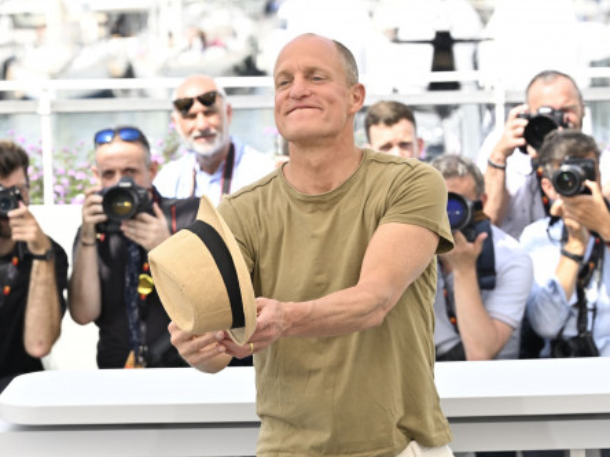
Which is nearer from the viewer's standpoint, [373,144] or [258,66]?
[373,144]

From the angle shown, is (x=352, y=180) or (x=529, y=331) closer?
(x=352, y=180)

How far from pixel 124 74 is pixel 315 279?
32.8m

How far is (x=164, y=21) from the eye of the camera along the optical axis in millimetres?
37828

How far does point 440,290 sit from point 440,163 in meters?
0.46

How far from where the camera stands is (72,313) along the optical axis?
9.08 metres

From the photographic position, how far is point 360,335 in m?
4.80

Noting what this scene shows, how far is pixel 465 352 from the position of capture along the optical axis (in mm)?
8455

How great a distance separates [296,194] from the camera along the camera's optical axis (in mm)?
4897

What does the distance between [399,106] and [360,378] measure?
476 cm

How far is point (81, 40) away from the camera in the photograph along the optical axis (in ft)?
133

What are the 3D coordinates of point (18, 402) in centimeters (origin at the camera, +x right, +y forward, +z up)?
(-61, 556, -37)

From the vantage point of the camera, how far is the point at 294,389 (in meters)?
4.83

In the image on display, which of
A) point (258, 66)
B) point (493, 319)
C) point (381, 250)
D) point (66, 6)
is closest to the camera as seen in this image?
point (381, 250)

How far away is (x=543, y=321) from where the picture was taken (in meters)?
8.76

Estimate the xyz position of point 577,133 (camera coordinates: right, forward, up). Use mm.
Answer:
(931, 8931, 324)

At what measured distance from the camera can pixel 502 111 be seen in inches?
474

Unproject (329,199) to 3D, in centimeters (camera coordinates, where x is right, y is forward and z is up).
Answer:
(4, 487, 5)

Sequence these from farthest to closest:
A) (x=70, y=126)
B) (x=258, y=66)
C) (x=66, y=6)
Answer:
(x=66, y=6) → (x=258, y=66) → (x=70, y=126)

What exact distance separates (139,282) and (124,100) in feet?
42.2

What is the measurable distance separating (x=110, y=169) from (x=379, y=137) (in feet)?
3.32

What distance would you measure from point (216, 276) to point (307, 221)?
45 centimetres

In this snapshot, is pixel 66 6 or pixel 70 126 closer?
pixel 70 126
